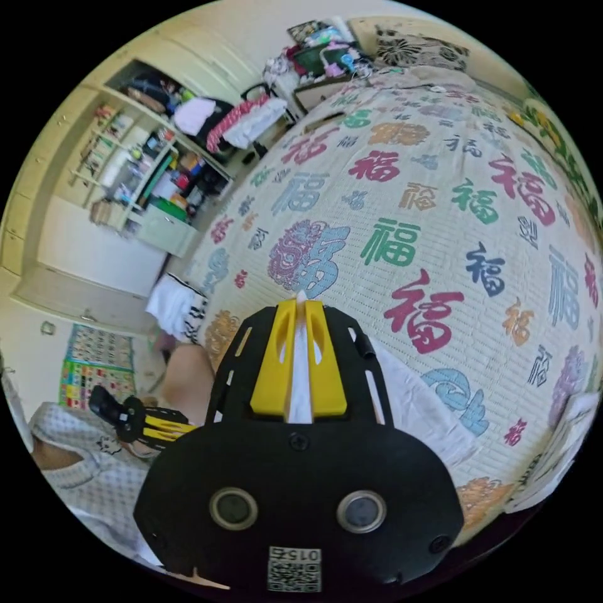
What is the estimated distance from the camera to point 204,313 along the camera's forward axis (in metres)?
0.512

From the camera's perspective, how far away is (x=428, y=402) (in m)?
0.196

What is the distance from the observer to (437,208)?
0.241 meters

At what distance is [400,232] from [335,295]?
0.550ft

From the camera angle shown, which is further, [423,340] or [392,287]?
[392,287]

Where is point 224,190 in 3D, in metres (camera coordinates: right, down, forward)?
(-0.873, -1.328, 1.702)

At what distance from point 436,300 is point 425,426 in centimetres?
19.4

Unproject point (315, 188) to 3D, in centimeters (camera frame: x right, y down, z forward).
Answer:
(4.1, -30.3, 40.5)

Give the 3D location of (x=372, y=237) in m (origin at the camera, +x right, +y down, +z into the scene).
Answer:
(0.137, -0.125, 0.300)

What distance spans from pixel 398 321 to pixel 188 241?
233.1 cm

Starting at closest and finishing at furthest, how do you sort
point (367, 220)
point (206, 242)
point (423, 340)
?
point (423, 340), point (367, 220), point (206, 242)

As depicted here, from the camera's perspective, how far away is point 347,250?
32.0cm

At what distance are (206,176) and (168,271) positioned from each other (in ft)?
4.659

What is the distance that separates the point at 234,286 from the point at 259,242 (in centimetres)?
13.9

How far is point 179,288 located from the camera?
0.487 m

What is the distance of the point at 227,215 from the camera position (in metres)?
0.606

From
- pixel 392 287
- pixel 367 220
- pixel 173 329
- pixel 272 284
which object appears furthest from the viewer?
pixel 173 329

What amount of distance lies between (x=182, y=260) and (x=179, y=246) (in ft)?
0.611

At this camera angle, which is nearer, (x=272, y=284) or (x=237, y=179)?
(x=272, y=284)

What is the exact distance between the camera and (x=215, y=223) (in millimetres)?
636

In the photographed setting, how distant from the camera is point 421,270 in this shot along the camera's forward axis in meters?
0.245

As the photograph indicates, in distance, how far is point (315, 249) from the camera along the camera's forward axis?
359 mm

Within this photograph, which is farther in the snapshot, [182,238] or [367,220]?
[182,238]
